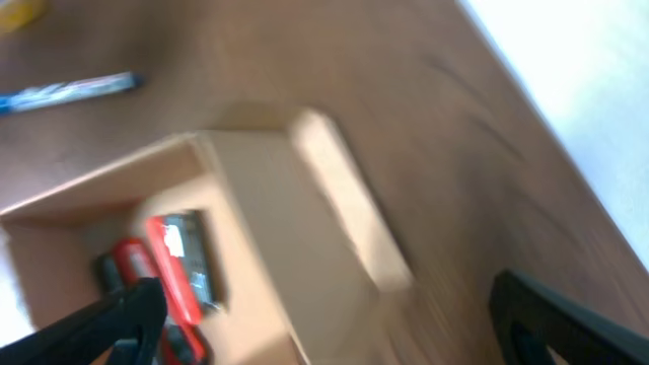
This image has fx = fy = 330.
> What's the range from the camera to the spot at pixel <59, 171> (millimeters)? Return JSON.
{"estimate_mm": 318}
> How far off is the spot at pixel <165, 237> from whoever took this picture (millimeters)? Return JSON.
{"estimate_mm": 315}
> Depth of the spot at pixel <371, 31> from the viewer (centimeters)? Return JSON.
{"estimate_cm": 41.9}
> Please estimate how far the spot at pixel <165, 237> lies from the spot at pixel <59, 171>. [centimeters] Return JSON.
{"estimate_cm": 12.4}
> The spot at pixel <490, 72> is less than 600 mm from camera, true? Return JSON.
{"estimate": true}
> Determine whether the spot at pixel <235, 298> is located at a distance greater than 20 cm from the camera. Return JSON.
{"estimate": true}
